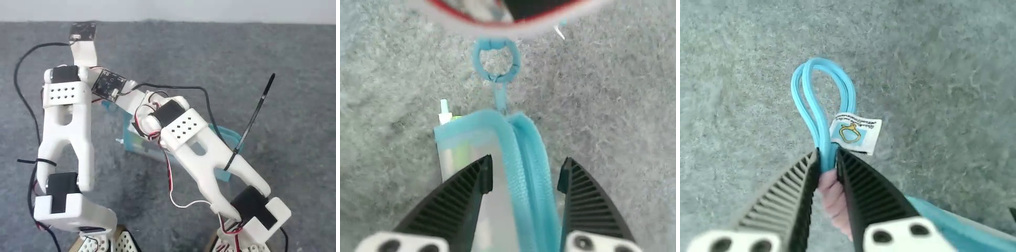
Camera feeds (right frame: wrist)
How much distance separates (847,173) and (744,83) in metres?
0.152

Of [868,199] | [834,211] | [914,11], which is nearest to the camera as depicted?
[868,199]

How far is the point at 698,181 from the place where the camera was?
0.731 ft

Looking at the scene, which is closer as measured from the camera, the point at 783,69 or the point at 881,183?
the point at 881,183

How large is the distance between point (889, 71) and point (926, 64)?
0.107ft

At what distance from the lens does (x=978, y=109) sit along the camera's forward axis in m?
0.209

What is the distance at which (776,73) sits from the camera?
21.3 cm

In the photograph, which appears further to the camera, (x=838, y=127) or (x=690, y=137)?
(x=690, y=137)

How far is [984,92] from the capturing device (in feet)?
0.681

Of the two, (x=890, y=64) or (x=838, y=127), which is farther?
(x=890, y=64)

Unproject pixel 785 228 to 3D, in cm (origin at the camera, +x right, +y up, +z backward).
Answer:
(-2.0, -3.3, -7.8)

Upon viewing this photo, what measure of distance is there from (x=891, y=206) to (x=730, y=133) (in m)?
0.181

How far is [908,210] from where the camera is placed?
0.280ft

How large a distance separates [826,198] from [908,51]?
0.147 metres

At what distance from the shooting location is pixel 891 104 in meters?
0.211

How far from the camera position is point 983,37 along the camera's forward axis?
0.205m

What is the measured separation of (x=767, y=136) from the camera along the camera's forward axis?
0.712 ft

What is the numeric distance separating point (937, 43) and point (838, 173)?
0.153m

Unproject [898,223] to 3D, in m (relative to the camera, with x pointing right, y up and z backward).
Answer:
(0.017, -0.031, -0.077)

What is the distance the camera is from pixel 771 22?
0.210 metres

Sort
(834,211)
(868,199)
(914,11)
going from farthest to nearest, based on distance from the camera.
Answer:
(914,11) → (834,211) → (868,199)

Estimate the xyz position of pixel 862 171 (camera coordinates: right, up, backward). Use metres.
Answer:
(0.008, -0.021, -0.111)

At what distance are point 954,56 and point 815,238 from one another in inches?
8.08
